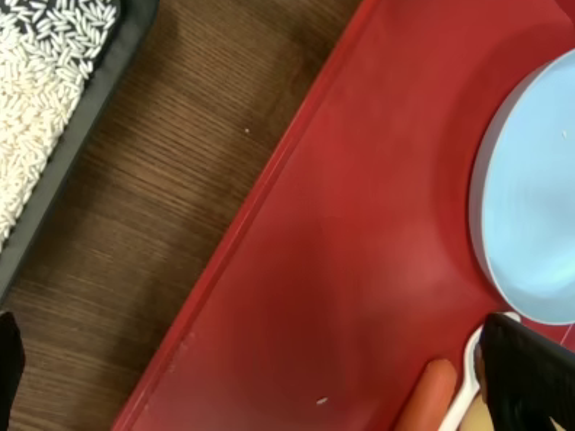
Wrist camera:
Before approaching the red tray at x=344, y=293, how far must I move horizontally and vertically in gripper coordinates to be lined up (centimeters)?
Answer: 5.3 centimetres right, 11.0 centimetres down
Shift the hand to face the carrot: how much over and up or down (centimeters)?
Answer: 11.0 centimetres right, 17.7 centimetres down
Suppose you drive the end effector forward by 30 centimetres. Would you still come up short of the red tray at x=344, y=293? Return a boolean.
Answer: false
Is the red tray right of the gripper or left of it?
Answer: right
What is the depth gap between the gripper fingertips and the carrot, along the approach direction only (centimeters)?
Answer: 12.6 centimetres
